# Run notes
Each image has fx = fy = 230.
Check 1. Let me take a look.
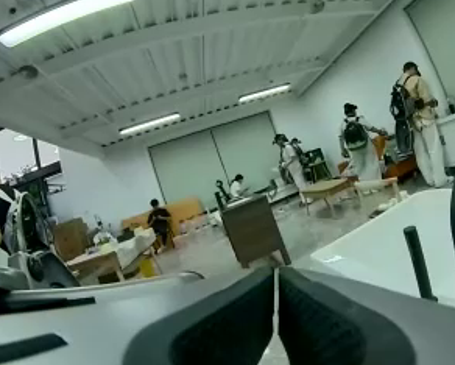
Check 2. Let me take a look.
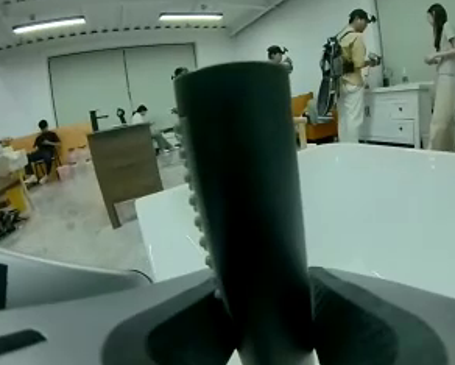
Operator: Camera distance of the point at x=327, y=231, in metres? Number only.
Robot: 0.77
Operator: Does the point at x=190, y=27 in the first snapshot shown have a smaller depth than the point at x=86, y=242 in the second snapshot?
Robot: No.
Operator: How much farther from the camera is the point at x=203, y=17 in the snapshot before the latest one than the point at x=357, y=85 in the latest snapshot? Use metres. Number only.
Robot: 0.31
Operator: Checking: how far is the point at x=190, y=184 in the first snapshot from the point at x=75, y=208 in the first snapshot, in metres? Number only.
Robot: 2.89
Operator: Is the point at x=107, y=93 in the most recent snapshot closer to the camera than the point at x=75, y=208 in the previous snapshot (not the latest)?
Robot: Yes.
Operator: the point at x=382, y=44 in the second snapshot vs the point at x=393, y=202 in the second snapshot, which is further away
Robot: point at x=382, y=44 in the second snapshot
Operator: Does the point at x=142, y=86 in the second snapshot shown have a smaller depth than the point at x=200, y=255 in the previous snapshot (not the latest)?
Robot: No.
